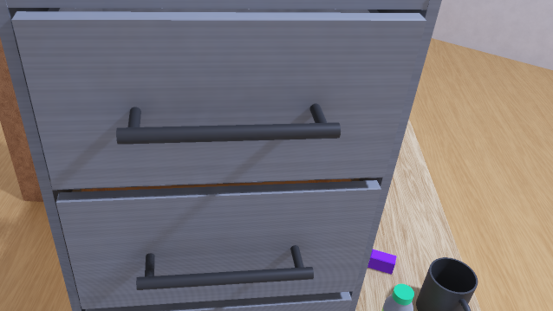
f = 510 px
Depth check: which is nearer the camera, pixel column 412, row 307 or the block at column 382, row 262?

pixel column 412, row 307

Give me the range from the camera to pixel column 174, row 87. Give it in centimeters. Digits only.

35.3

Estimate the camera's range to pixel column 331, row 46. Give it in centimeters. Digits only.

35.4

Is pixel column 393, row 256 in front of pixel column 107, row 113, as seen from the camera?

no

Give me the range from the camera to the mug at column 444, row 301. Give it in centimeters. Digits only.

83.2

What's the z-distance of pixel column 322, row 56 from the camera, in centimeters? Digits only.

35.8

